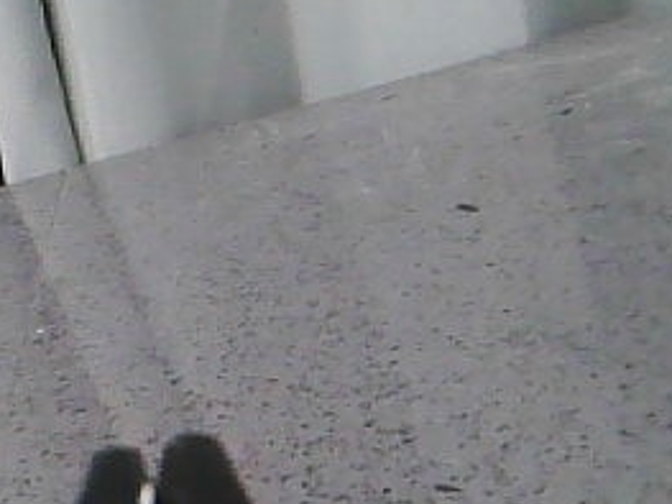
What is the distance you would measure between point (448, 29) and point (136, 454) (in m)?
0.369

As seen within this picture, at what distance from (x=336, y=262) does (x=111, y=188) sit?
0.576 feet

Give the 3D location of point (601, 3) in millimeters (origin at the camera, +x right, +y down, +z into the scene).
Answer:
(139, -132, 692)

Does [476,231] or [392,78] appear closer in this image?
[476,231]

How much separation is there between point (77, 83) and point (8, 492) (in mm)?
320

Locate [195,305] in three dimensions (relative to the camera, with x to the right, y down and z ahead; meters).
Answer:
(-0.050, 0.019, 0.445)

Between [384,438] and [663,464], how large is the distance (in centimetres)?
6.9

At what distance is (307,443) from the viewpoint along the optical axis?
0.345 metres

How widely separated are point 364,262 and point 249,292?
0.042m

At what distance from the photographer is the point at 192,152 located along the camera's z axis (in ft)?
2.008

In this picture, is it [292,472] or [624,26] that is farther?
[624,26]

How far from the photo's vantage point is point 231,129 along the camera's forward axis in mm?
635

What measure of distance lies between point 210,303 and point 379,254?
62 millimetres

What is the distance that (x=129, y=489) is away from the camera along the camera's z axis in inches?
3.99

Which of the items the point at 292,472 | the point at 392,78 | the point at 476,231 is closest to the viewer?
the point at 292,472

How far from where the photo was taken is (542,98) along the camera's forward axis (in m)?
0.569

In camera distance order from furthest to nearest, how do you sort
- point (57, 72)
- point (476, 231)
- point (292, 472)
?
1. point (57, 72)
2. point (476, 231)
3. point (292, 472)

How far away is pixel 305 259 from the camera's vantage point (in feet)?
1.518

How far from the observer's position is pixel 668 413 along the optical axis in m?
0.325

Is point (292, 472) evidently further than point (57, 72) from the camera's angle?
No

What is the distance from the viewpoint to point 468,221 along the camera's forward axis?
1.518ft

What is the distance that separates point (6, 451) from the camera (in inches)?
14.74

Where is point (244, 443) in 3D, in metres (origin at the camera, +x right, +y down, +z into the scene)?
(-0.026, 0.053, 0.351)
